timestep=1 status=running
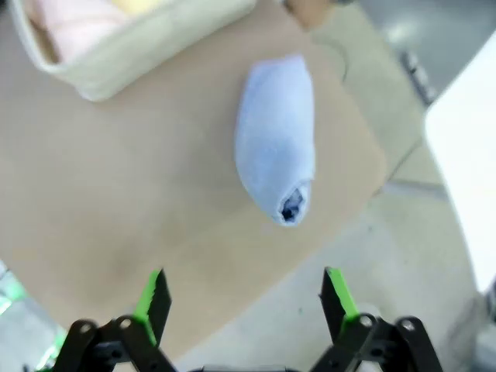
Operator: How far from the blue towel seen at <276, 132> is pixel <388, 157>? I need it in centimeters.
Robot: Approximately 145.3 cm.
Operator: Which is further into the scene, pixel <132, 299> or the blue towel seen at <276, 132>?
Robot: Pixel <132, 299>.
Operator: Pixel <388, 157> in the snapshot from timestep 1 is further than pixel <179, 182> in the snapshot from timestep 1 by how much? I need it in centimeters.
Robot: Approximately 111.0 cm.
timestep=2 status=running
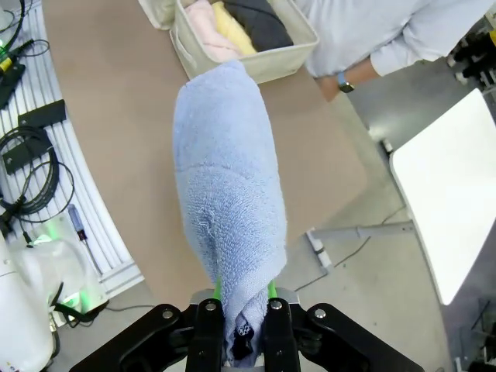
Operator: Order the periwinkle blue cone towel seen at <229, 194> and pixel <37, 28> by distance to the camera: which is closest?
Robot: The periwinkle blue cone towel seen at <229, 194>.
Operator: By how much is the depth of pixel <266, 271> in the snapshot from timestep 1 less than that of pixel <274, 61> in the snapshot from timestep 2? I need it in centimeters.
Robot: 15.0 cm.
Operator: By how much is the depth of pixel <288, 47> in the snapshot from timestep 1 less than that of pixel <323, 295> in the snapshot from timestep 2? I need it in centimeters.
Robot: 124.2 cm.
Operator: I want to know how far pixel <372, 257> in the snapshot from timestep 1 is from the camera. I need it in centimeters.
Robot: Approximately 154.5 cm.
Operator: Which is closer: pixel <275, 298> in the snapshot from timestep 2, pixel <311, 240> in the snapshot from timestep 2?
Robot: Pixel <275, 298> in the snapshot from timestep 2.
